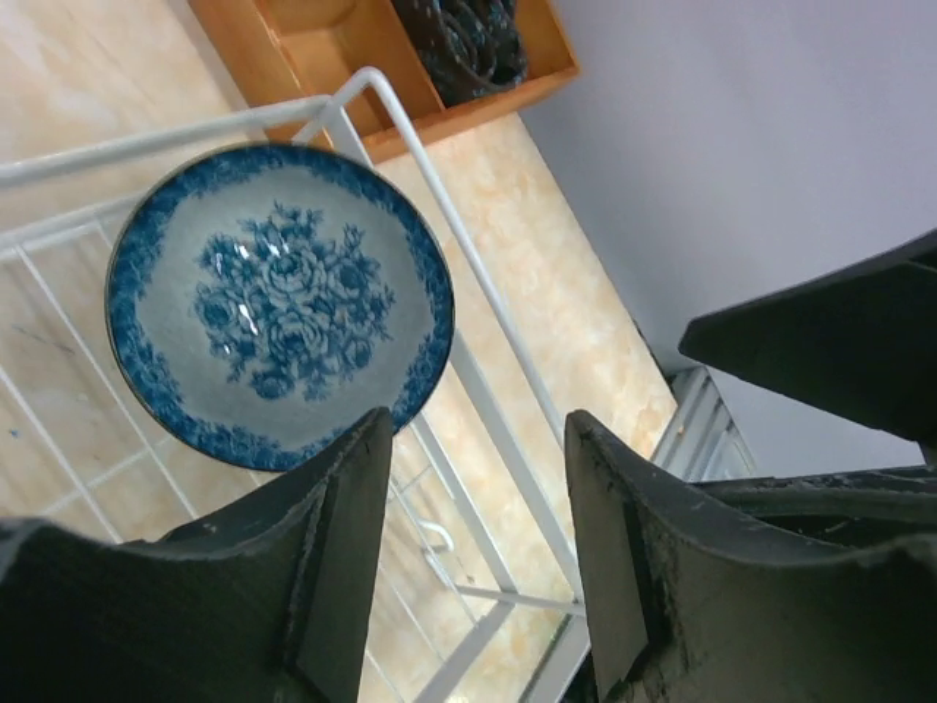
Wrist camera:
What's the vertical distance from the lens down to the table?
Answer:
0.292 m
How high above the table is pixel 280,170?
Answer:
0.108 m
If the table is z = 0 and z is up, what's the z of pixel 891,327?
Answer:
0.251 m
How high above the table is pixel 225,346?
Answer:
0.061 m
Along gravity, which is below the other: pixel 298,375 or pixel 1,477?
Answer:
pixel 1,477
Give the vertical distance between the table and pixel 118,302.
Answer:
0.073 m
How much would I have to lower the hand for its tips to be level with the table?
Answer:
0.179 m
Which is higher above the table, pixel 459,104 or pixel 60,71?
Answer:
pixel 459,104
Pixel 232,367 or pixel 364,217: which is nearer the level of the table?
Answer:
pixel 232,367
